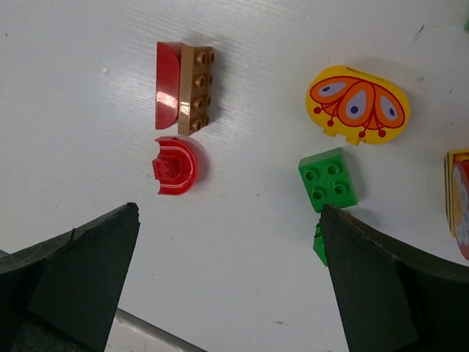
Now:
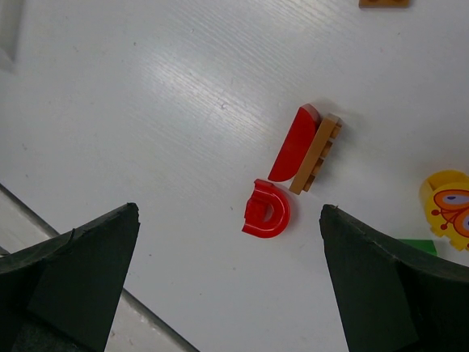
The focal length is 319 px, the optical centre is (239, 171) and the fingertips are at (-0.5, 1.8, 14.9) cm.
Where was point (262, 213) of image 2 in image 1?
[171, 169]
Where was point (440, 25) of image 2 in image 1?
out of view
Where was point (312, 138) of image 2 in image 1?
[179, 75]
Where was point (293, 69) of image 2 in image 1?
[154, 11]
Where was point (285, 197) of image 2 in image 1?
[188, 146]
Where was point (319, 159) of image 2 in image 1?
[204, 95]
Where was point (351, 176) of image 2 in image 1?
[243, 105]
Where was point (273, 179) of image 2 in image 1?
[160, 127]
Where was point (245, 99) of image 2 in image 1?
[122, 57]
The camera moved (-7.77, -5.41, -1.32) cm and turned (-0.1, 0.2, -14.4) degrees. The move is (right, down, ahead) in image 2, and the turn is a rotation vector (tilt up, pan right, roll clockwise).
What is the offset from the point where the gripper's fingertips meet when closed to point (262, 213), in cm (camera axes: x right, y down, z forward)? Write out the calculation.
In image 1: (171, 169)
Lens distortion: small
Corrected for the turn = (171, 169) rotated by (0.1, -0.2, 14.4) degrees = (173, 151)
Disparity in x = 173 - 262 = -89 px
Pixels from centre = 173 - 239 = -66 px
Depth = (focal length * move right - pixels from centre * move ahead) / disparity = (319 * (-7.77) - (-66) * (-1.32)) / (-89) = (-2478.63 - 87.12) / (-89) = -2565.75 / (-89) = 28.8 cm
Right of the camera = (x - centre x) * depth / focal length = (262 - 239) * 28.8 / 319 = 2.1 cm
Down from the camera = (y - centre y) * depth / focal length = (213 - 171) * 28.8 / 319 = 3.8 cm
From the fingertips = (right, down, depth) - fingertips = (2.1, 3.8, 28.8) - (-0.5, 1.8, 14.9) = (2.6, 2.0, 13.9) cm
If I closed now, would that point be between the fingertips? no
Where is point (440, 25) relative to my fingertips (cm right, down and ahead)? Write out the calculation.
In image 1: out of view, so can't triangulate
Estimated depth: about 21.3 cm
Right of the camera: about 13.6 cm
Down from the camera: about -9.9 cm
From the fingertips = (right, down, depth) - fingertips = (13.6, -9.9, 21.3) - (-0.5, 1.8, 14.9) = (14.1, -11.7, 6.4) cm
If I closed now, would that point be between the fingertips? no
